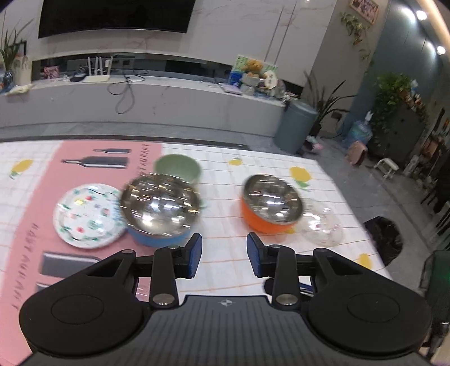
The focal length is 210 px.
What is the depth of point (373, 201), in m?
1.442
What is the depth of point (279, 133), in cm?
160.1
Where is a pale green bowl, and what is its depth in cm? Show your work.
Position in the image: (182, 167)
Opposite edges: (157, 159), (200, 174)
Size in the image = sqrt((200 - 157)**2 + (174 - 159)**2) = 46 px
Physical size ~ 9.2 cm
Depth = focal length * physical size / size in the image = 210 * 9.2 / 46 = 42.0 cm
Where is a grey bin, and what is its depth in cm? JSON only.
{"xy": [297, 120], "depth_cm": 143.9}
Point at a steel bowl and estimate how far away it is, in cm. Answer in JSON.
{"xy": [272, 207], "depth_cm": 39.9}
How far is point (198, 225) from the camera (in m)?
0.365
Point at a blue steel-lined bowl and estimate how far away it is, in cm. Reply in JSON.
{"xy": [160, 206], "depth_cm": 32.4}
